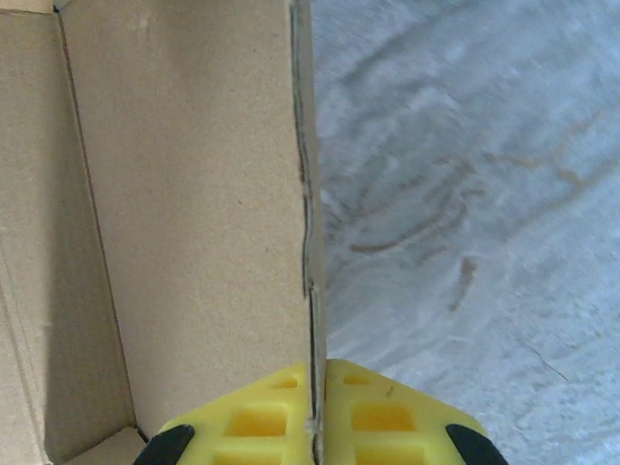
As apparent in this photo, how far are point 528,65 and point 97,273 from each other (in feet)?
0.643

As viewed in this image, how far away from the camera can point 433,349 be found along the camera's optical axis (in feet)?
0.536

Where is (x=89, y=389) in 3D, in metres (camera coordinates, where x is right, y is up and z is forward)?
(-0.104, -0.074, 0.187)

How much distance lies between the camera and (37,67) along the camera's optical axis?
162 mm

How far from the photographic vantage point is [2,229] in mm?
164

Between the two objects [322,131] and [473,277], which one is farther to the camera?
[322,131]

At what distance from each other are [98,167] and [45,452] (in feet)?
0.435

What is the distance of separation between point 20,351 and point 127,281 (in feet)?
0.179

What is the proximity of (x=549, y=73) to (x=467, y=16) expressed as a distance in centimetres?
3.6

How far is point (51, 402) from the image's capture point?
0.179 metres

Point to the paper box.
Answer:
(194, 194)

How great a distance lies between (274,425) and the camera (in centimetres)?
7.2

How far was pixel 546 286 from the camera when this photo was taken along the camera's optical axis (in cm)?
13.9

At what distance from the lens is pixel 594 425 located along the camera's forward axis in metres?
0.135

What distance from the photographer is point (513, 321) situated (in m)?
0.146

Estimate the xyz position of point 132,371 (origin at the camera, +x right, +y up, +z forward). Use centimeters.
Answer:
(-8.6, -6.7, 19.1)

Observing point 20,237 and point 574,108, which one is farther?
point 20,237

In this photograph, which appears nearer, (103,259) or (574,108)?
(574,108)
